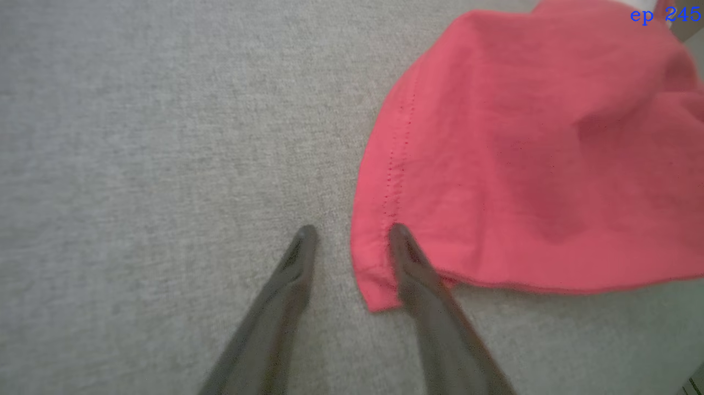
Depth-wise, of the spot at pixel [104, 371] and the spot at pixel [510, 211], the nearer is the spot at pixel [104, 371].
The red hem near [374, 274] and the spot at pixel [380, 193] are 0.03 m apart.
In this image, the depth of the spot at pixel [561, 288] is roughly 0.10 m.
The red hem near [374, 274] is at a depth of 0.10 m.
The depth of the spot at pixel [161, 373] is 0.07 m.
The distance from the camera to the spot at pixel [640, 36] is 0.09 m.
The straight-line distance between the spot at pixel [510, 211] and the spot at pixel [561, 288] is 0.04 m.
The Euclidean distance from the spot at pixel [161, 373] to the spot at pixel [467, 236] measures 0.11 m.
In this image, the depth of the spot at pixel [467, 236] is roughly 0.11 m.
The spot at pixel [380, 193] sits 0.11 m from the camera.
